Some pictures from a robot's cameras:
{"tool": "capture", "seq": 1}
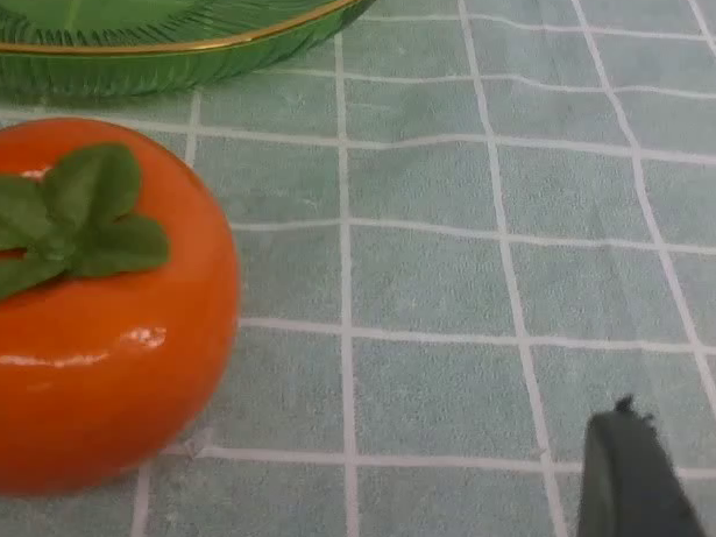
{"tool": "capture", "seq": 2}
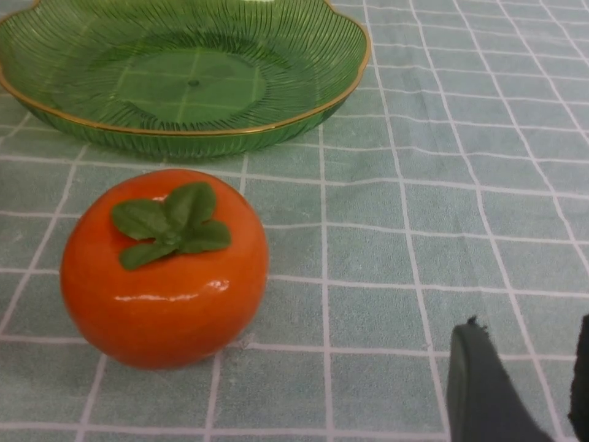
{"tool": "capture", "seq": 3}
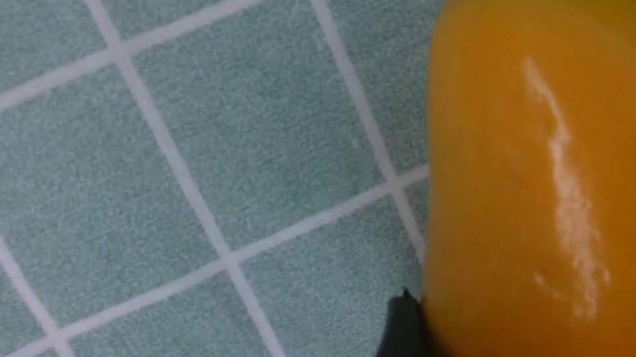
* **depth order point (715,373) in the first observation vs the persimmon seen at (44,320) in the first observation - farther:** point (715,373) in the first observation
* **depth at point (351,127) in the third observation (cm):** 13.4
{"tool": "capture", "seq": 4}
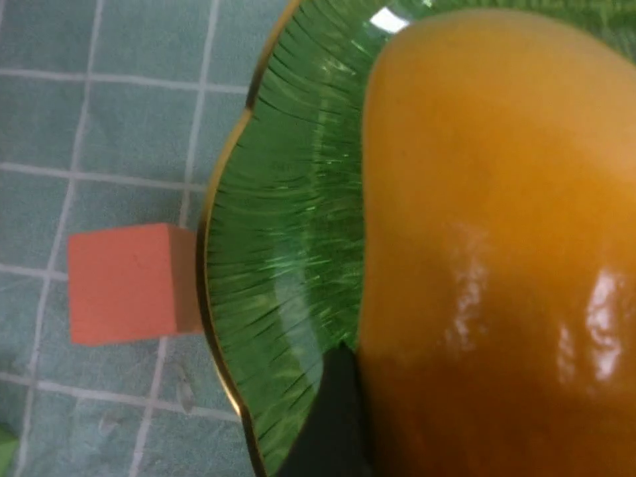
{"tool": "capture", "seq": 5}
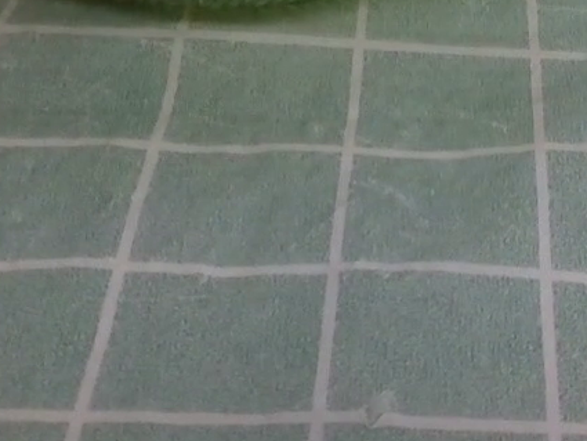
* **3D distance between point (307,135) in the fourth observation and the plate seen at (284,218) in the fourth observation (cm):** 3.0
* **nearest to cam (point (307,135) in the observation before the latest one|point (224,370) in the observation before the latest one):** point (224,370) in the observation before the latest one
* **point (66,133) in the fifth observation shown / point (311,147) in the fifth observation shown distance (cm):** 6.1
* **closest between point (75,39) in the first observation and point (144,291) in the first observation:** point (144,291) in the first observation
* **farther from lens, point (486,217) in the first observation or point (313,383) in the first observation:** point (486,217) in the first observation
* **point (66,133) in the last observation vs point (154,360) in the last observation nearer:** point (154,360) in the last observation
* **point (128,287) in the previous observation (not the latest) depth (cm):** 19.4
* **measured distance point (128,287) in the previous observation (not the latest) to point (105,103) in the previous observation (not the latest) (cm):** 9.1
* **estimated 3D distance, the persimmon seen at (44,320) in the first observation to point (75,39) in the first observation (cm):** 18.1
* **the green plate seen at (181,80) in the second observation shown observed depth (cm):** 40.6
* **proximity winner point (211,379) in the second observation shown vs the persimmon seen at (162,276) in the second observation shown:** persimmon seen at (162,276) in the second observation shown
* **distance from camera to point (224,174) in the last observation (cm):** 30.7
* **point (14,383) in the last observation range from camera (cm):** 27.1
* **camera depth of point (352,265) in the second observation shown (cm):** 28.8
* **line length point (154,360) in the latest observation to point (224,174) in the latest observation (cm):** 5.5
